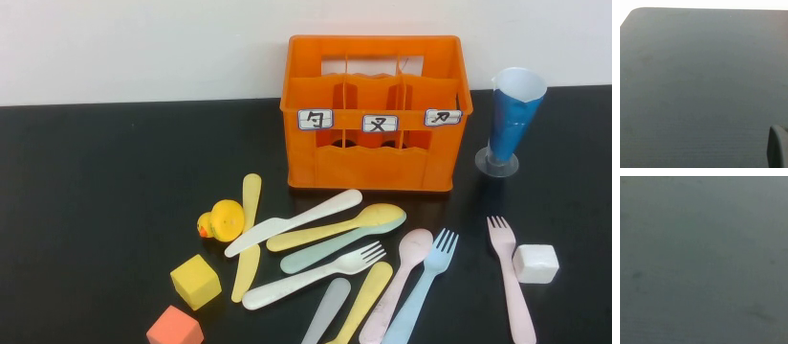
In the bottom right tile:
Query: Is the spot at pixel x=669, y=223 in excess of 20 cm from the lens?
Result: Yes
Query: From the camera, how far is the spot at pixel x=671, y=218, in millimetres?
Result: 333 mm
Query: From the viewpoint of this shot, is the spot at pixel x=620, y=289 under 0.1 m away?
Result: No
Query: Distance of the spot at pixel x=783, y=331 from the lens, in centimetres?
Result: 26.9 cm
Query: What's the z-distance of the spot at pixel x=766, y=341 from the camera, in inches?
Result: 10.2 in
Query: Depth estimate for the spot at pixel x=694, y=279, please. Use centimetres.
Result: 28.5 cm
